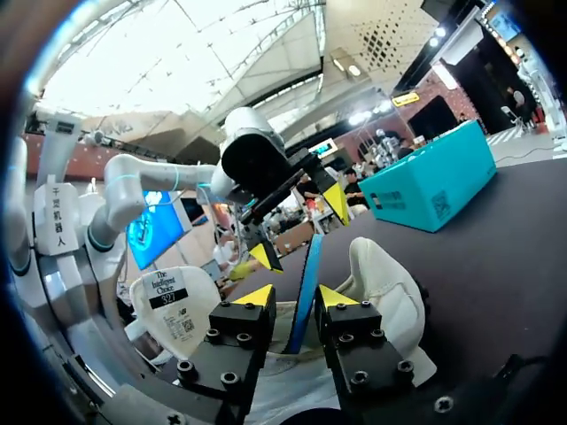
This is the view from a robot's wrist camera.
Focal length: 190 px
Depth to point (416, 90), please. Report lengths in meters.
It's roughly 3.839 m from the lens.
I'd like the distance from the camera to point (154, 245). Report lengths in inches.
Approximately 50.1 in.
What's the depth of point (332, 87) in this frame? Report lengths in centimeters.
Somewhere near 495.1 cm.
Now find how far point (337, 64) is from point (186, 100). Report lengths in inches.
Estimated: 182.5 in.
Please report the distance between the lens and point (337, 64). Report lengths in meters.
Point (337, 64) sits about 4.369 m away.
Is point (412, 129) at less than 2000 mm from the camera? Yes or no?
no
